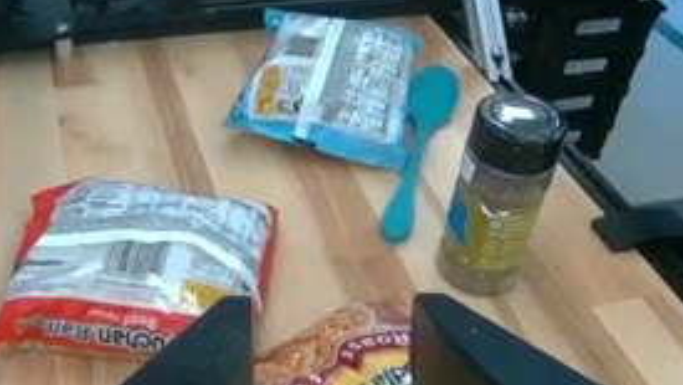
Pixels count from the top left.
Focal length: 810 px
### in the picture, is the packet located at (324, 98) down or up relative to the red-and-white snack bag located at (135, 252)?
up

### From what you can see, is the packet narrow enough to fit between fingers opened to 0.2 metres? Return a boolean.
true

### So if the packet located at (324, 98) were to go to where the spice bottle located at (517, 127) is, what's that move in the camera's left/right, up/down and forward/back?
right by 0.083 metres, then down by 0.028 metres, then back by 0.135 metres

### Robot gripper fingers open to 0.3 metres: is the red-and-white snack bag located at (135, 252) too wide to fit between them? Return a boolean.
false

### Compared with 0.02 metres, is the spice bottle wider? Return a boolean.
true

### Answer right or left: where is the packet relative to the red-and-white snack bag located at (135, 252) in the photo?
right

